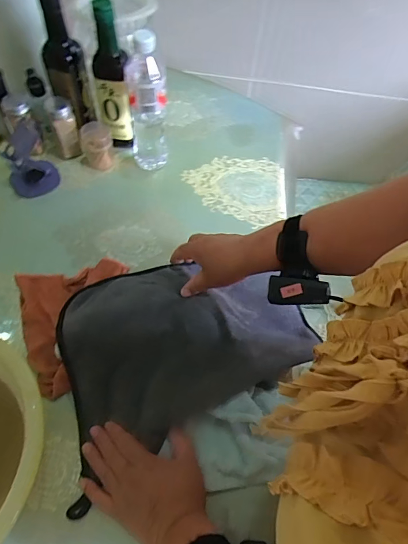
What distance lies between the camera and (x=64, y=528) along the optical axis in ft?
1.484

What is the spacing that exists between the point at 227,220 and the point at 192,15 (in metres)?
0.640

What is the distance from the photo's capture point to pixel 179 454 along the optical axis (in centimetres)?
46.8

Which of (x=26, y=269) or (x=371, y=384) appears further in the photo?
(x=26, y=269)

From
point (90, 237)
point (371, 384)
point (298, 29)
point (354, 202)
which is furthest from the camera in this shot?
point (298, 29)

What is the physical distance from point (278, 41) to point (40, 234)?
0.784 metres

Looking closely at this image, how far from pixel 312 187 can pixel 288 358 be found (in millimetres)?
755

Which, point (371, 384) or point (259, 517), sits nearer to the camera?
point (371, 384)

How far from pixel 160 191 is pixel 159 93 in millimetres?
174

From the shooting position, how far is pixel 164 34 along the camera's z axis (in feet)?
3.410

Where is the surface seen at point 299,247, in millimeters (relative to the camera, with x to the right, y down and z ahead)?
(110, -28, 450)

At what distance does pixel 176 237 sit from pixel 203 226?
0.173 ft

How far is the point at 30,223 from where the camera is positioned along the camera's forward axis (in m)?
0.668

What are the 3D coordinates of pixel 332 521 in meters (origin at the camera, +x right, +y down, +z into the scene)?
(0.054, 0.105, 0.163)

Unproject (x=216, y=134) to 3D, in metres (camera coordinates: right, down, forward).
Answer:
(0.026, -0.290, 0.820)

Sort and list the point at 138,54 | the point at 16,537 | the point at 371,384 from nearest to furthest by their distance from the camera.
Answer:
the point at 371,384 → the point at 16,537 → the point at 138,54

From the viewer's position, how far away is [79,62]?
684mm

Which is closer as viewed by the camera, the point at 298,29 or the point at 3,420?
the point at 3,420

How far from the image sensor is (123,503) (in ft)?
1.425

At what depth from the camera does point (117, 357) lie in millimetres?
490

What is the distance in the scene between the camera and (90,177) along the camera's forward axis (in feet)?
2.434

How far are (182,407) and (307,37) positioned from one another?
37.58 inches

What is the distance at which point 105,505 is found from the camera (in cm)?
44.3
